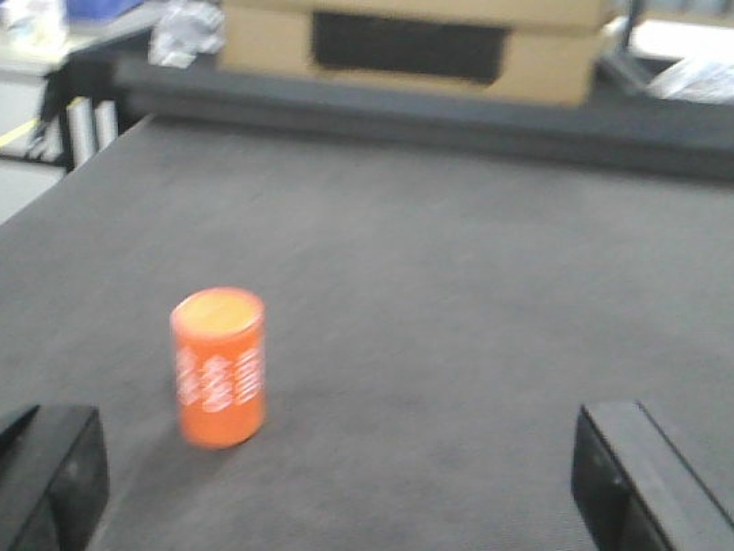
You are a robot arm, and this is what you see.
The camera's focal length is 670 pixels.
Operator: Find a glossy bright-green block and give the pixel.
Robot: I don't see a glossy bright-green block.
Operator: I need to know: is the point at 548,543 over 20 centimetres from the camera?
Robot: yes
